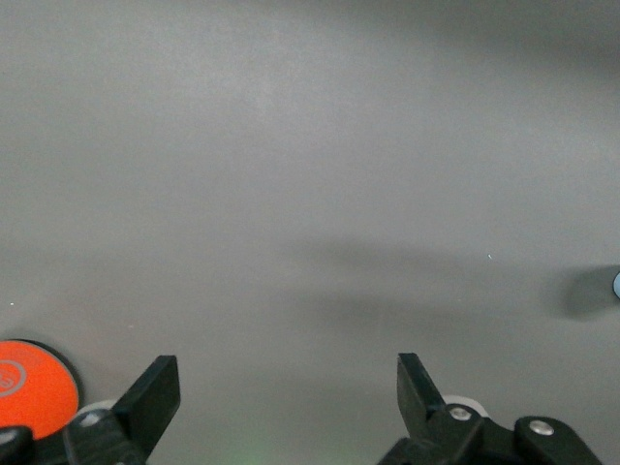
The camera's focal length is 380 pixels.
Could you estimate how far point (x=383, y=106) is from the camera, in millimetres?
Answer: About 498 mm
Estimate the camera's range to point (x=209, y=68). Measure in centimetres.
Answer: About 49.2 cm
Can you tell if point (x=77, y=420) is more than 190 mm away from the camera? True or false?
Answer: False
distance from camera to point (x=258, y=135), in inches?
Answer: About 20.1 in
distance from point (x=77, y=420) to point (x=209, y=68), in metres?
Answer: About 0.479 m
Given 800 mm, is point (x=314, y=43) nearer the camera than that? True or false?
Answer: True
